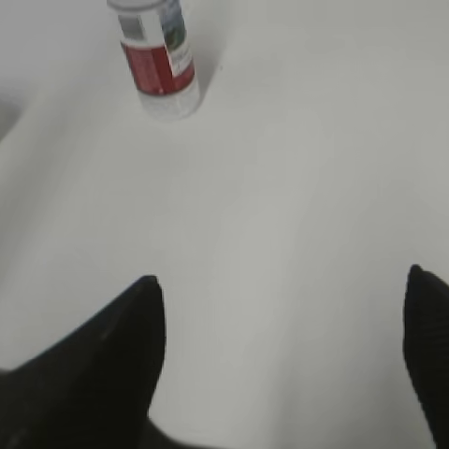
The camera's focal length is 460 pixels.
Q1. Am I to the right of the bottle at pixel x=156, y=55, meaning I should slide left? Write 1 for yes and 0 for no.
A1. 1

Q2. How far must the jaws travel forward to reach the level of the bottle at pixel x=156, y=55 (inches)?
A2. Roughly 13.6 inches ahead of the tips.

